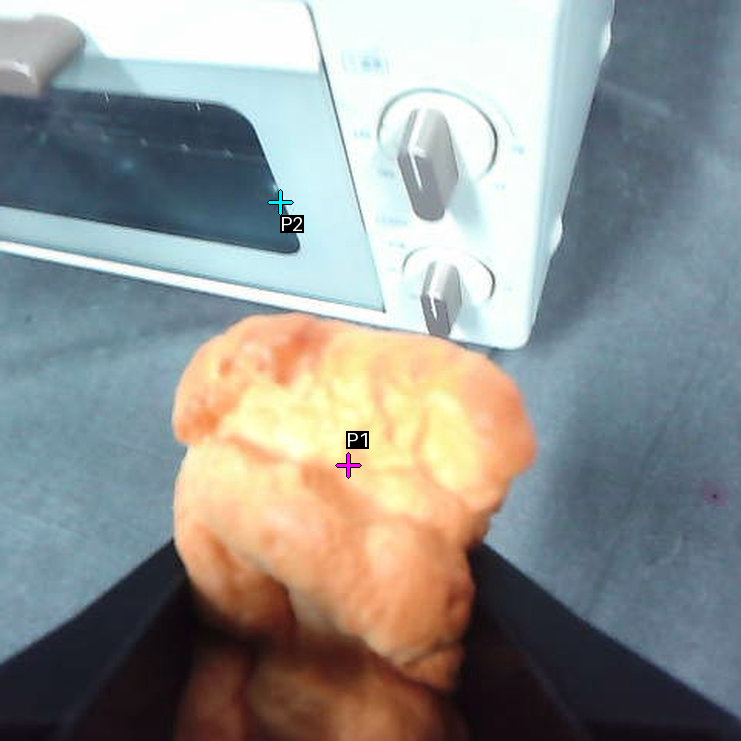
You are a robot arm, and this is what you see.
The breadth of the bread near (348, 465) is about 4.2cm.
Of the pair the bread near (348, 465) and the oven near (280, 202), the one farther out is the oven.
